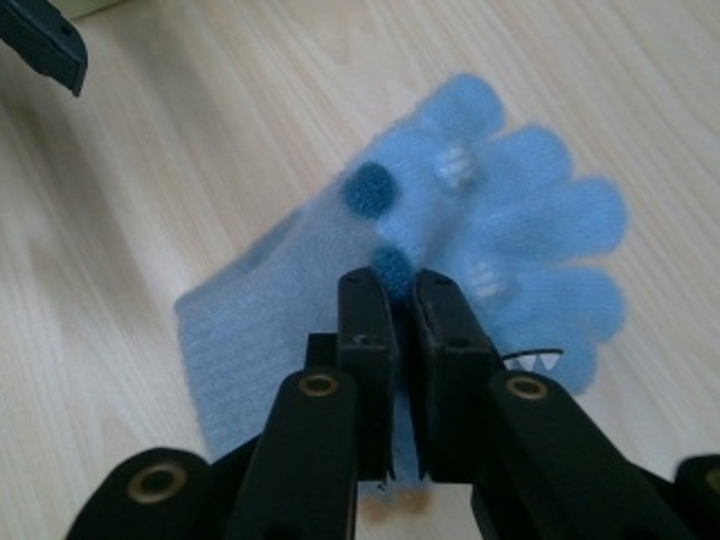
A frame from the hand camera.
Seen from the camera, pixel (x=59, y=374) lies at a depth of 20 cm.
Pixel (x=329, y=151) has a depth from the camera of 23 cm.
Pixel (x=705, y=439) and pixel (x=507, y=52) sit about 19 cm from each other.
The z-distance from the camera to pixel (x=55, y=163) is 22 cm.
Of pixel (x=507, y=52) and pixel (x=651, y=345), the camera is closer to pixel (x=651, y=345).
The distance from the camera to pixel (x=163, y=374) is 20 cm.
The distance from pixel (x=163, y=374) to pixel (x=59, y=374) is 4 cm.
